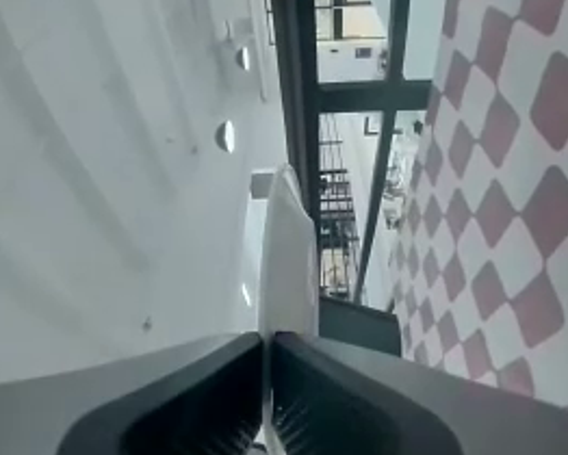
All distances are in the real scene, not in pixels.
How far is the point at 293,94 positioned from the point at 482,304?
52.8 centimetres

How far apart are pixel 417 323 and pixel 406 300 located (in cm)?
10.2

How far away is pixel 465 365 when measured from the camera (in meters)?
0.514

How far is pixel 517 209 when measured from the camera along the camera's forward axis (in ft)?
1.152

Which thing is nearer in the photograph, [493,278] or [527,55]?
[527,55]

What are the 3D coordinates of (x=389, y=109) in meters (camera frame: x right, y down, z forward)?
(0.241, -0.264, 0.697)

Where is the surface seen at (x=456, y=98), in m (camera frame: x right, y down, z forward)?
(0.279, -0.201, 0.469)

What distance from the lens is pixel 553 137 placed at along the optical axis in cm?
26.8

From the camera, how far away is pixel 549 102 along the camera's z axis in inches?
10.35

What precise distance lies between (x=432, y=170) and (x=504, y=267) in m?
0.283

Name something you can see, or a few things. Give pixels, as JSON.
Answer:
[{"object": "plate", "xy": [282, 228]}]

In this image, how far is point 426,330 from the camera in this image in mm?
715

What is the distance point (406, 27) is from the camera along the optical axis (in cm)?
54.5

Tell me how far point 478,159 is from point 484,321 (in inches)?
9.42

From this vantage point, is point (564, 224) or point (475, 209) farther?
point (475, 209)

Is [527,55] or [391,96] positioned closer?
[527,55]

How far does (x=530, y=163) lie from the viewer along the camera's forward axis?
0.314 meters

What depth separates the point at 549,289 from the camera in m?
0.297
